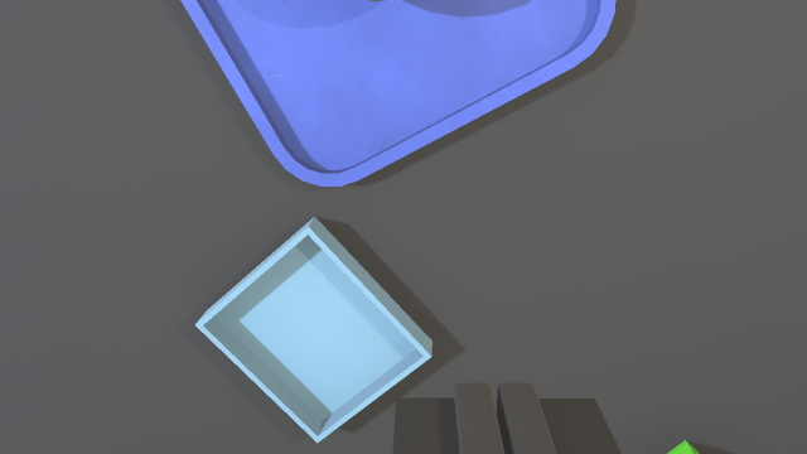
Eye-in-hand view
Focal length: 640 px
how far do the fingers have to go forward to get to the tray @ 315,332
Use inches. The axial distance from the jaws to the tray @ 315,332 is 9.7 inches.
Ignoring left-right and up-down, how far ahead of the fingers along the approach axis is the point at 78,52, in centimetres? For the fingertips to be even with the point at 78,52, the arm must advance 25.0 centimetres.
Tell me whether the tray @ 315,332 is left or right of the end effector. To line up with the tray @ 315,332, the gripper must shift left.
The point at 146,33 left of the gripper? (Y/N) Y.
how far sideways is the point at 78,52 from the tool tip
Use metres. The arm's lateral step to align the jaws with the point at 78,52 is 0.179 metres left.
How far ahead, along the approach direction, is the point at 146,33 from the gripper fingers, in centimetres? Along where the gripper points, the separation between its tips and the point at 146,33 is 24.9 centimetres.
